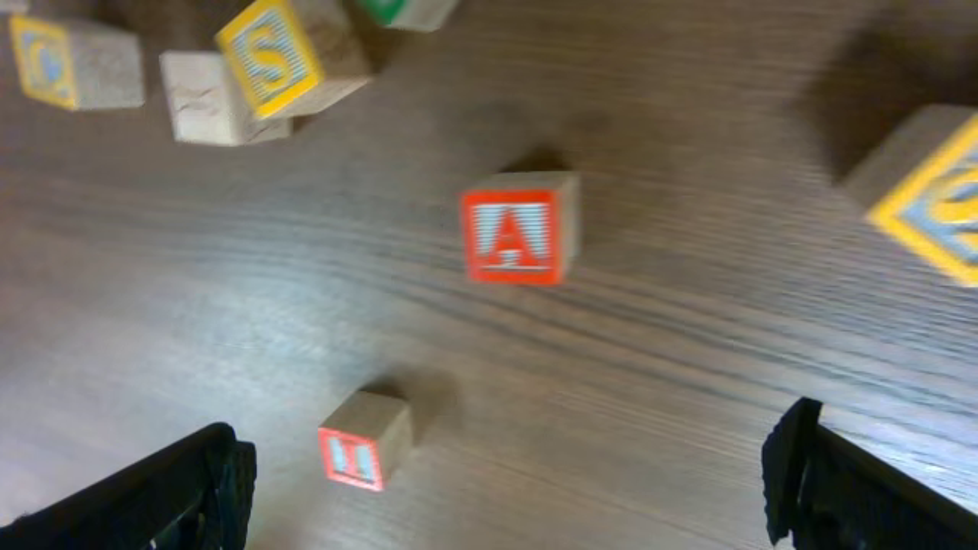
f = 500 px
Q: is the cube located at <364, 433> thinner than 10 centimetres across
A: yes
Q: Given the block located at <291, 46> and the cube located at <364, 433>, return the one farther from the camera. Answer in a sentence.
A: The cube is more distant.
